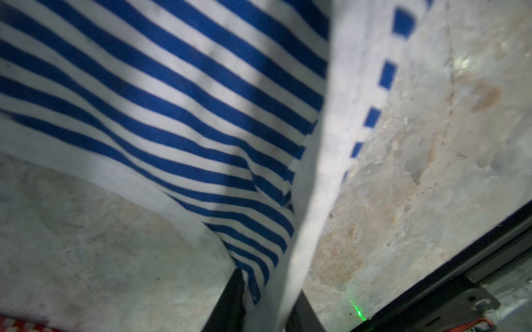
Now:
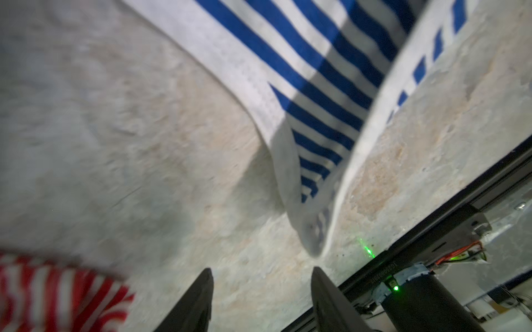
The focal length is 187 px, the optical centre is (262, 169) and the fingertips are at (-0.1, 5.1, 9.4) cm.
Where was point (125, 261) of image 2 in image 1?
[86, 322]
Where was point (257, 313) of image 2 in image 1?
out of view
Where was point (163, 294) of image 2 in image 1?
out of view
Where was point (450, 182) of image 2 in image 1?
[428, 255]
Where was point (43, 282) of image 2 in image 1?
out of view
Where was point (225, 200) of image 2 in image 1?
[174, 274]
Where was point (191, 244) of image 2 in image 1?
[148, 309]
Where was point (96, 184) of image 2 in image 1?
[55, 263]
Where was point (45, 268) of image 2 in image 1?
[15, 328]
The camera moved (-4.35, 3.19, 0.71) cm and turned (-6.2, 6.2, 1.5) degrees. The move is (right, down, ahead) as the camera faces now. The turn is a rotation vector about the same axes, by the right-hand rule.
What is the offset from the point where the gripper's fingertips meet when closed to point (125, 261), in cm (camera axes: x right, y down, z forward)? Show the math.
Match in image 1: (86, 322)
Lens distortion: small
With the camera's turn undone = (86, 322) rotated by (6.2, -6.2, -1.5) degrees = (65, 310)
Disparity in x = 65 - 125 = -60 px
Pixels from centre = 65 - 262 = -197 px
Depth = (focal length * move right - pixels from centre * move ahead) / disparity = (187 * (-4.35) - (-197) * 0.71) / (-60) = (-813.45 - (-139.87)) / (-60) = -673.58 / (-60) = 11.2 cm
Right of the camera: about -8.3 cm
Down from the camera: about 5.1 cm
Offset = (right, down, depth) - fingertips = (-8.3, 5.1, 11.2) - (-0.1, 5.1, 9.4) = (-8.2, 0.0, 1.8) cm
Between the fingers? no
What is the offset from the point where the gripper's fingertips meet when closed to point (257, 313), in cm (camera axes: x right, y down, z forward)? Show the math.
Match in image 1: out of view, so can't triangulate
Depth by eye: about 19.5 cm
Right of the camera: about -0.5 cm
Down from the camera: about 14.0 cm
Offset = (right, down, depth) - fingertips = (-0.5, 14.0, 19.5) - (-0.1, 5.1, 9.4) = (-0.4, 8.9, 10.1) cm
Between the fingers? no
